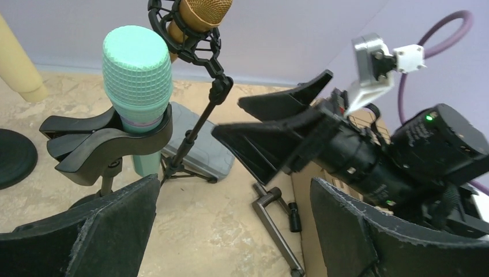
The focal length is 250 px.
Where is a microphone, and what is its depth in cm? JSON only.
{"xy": [136, 66], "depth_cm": 13.9}
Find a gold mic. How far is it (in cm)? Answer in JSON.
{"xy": [202, 12], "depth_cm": 25.5}
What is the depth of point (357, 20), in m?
0.81
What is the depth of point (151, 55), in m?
0.14
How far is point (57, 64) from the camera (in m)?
0.54
